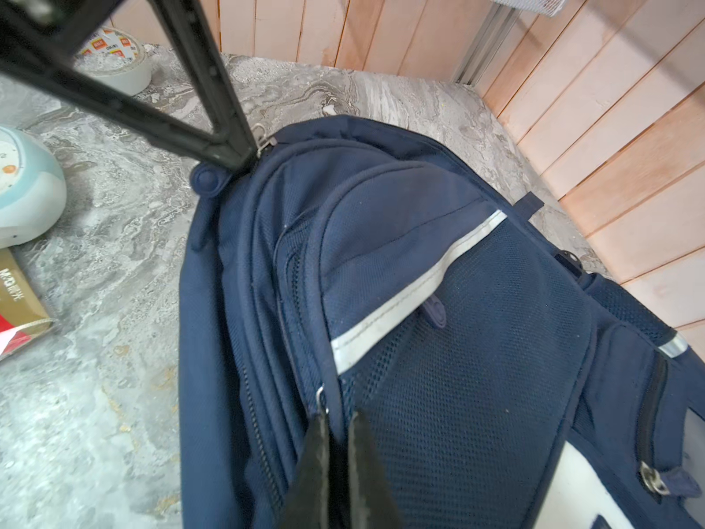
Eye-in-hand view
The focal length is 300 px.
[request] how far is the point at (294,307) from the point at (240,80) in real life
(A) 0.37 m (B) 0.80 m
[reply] A
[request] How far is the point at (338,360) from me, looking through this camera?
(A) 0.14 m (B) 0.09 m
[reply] B
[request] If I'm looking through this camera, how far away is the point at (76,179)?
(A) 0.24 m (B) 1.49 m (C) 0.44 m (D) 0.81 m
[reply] A
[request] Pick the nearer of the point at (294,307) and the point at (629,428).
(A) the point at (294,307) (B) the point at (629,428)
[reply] A
